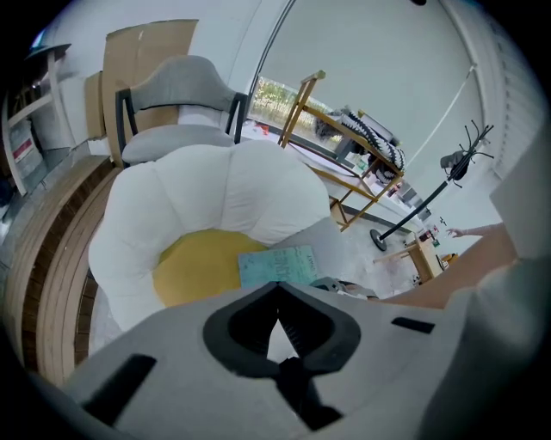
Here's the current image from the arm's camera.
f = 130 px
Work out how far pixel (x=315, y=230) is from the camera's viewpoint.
Maybe 509 millimeters.
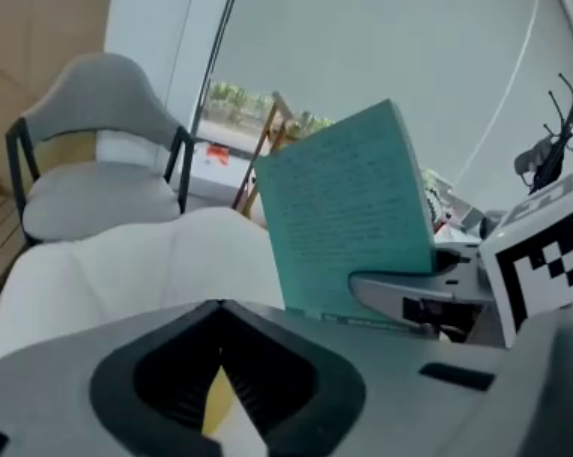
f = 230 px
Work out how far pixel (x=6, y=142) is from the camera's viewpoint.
Maybe 242 millimeters.
